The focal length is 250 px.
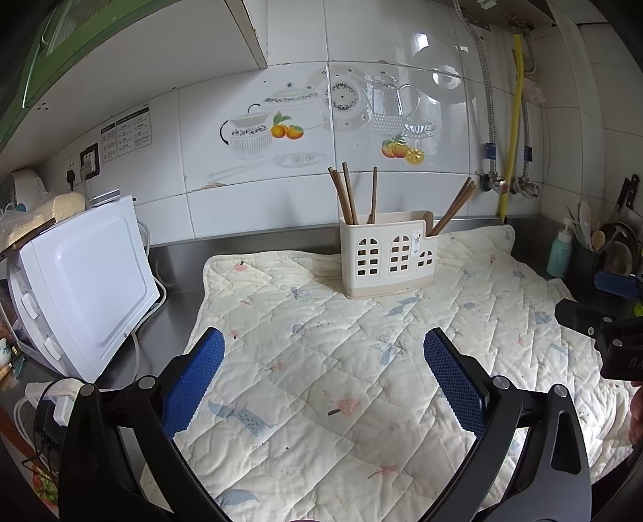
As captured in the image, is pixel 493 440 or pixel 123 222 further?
pixel 123 222

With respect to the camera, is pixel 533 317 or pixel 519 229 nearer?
pixel 533 317

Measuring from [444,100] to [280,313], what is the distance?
0.581m

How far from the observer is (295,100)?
1.379 ft

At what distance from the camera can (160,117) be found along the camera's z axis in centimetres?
39.2

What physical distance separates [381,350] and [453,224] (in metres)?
0.371

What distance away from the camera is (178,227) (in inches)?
19.70

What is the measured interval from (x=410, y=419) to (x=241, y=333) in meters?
0.285

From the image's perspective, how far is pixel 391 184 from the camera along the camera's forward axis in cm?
50.7

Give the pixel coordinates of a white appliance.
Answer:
[84,281]

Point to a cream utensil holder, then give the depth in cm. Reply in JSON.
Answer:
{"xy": [388, 257], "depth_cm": 43.4}

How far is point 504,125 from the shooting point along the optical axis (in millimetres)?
452

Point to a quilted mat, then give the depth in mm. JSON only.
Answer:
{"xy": [362, 361], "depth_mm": 311}

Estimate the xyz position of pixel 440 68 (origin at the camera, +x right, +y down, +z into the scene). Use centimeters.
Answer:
(26.9, -44.6, 39.8)

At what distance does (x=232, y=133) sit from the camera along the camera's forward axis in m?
0.435

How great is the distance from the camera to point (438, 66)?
39.7cm

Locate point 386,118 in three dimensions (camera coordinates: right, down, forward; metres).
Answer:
(0.129, -0.296, 0.449)

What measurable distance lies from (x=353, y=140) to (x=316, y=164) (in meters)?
0.093

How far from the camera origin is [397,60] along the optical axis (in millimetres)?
392

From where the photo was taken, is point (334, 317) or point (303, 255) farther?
point (303, 255)
